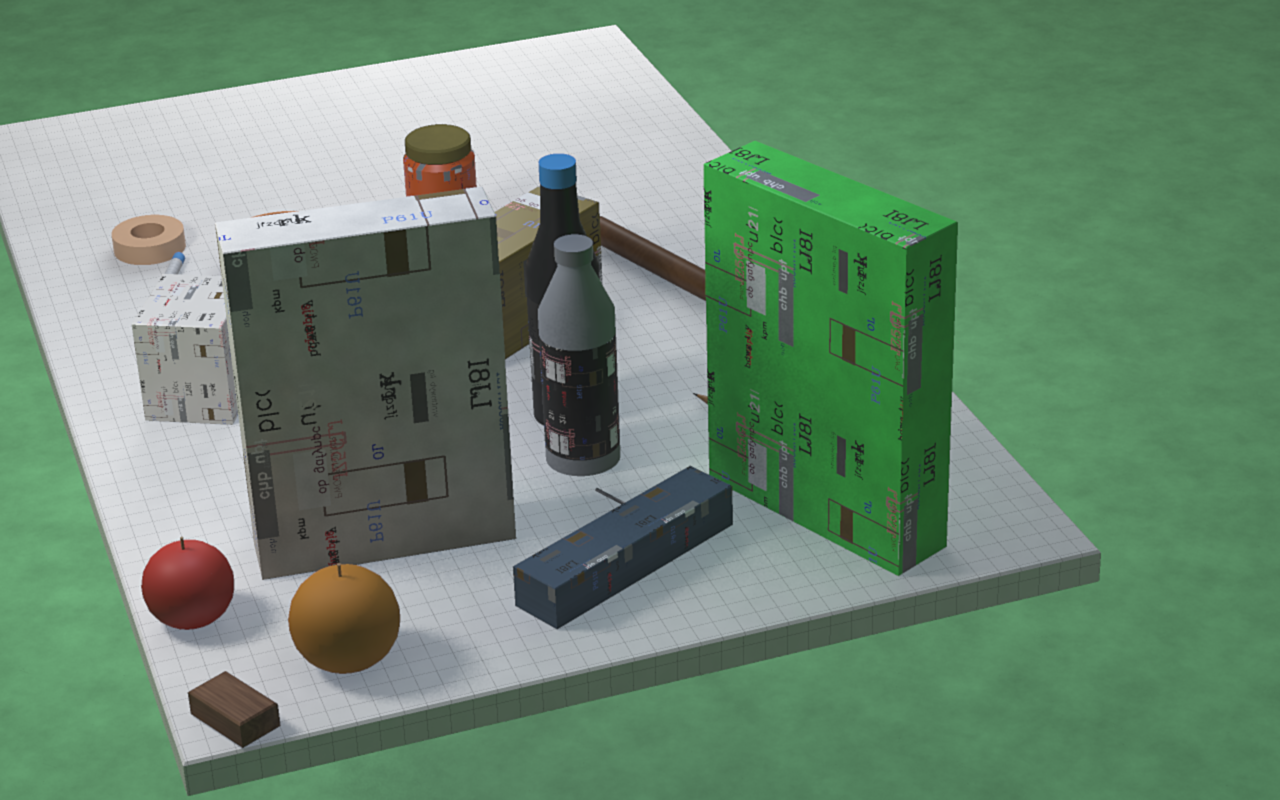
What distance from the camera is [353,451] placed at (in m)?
2.003

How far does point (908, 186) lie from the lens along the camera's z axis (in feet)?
13.089

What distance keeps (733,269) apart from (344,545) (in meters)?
0.362

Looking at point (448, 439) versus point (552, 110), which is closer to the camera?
point (448, 439)

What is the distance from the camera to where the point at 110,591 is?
3.127m

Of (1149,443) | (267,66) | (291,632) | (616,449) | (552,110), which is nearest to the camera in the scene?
(291,632)

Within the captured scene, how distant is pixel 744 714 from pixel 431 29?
199.1 centimetres

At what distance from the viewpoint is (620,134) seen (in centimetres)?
271.4

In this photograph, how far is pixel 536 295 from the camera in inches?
85.12

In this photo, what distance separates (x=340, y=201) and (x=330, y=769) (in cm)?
62.6

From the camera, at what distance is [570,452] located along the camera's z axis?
7.036ft

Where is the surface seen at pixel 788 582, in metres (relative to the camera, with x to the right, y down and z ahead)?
(0.112, 0.137, 2.017)

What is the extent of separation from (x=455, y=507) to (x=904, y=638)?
3.489 feet

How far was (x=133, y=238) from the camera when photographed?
2.502 metres

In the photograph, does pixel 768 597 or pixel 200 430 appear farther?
pixel 200 430

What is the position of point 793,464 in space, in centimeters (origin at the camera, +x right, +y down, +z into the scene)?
(11.8, 5.0, 206.0)

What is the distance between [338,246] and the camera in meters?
1.917
